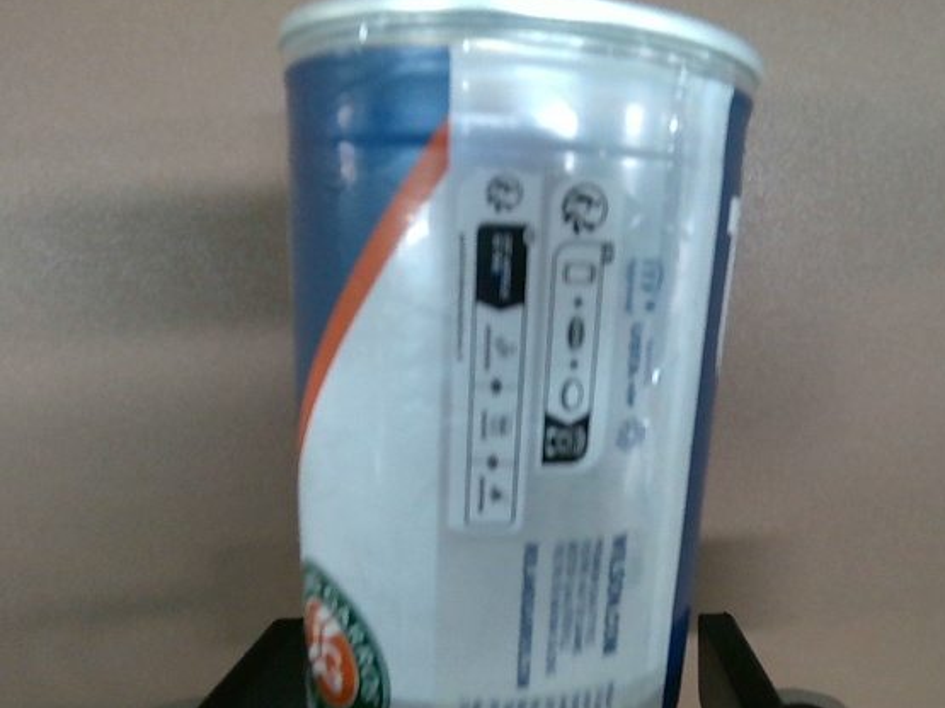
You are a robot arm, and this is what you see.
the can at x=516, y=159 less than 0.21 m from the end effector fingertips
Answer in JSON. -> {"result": true}
